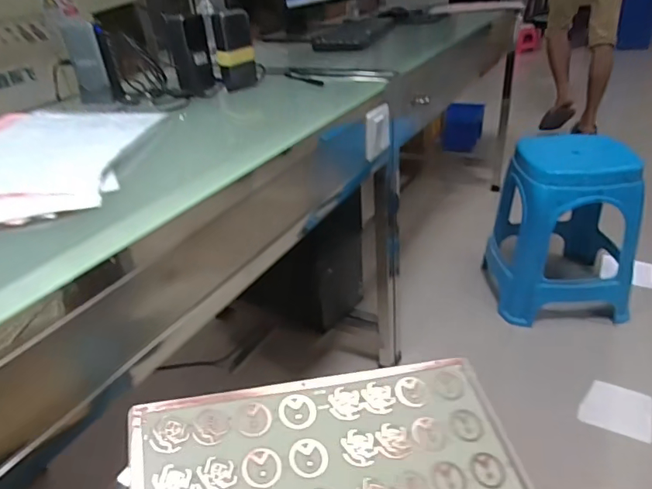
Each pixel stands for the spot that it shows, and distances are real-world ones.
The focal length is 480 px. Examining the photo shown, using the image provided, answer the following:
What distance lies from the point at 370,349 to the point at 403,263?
37.50 inches

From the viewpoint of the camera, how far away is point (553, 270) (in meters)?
1.713

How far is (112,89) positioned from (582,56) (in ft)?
7.502

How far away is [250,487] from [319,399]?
0.296 feet

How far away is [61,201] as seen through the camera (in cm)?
49.8

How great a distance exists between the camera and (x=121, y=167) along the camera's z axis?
585mm

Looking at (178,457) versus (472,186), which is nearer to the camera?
(178,457)

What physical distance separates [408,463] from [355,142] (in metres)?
0.556

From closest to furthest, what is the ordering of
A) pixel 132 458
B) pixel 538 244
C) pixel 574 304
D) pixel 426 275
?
pixel 132 458
pixel 538 244
pixel 574 304
pixel 426 275

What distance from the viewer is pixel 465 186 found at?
2.140 metres

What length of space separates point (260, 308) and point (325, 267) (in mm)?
396

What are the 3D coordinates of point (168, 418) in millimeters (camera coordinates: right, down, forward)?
(-124, 137, 374)

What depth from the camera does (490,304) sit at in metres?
1.728

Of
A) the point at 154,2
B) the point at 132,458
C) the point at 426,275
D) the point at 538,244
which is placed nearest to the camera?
the point at 132,458

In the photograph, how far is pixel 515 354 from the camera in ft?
5.278

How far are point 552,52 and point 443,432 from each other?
103.73 inches

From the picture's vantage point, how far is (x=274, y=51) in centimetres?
143.7

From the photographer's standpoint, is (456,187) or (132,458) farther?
(456,187)

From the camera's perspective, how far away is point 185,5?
1.123 meters

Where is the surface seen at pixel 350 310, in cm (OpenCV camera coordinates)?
(6.6, 17.7, 128.5)

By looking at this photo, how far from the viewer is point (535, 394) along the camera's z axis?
1549 millimetres

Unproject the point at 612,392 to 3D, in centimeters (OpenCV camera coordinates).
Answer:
(83.5, 43.2, 140.3)

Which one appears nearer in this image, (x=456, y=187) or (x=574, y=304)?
(x=574, y=304)
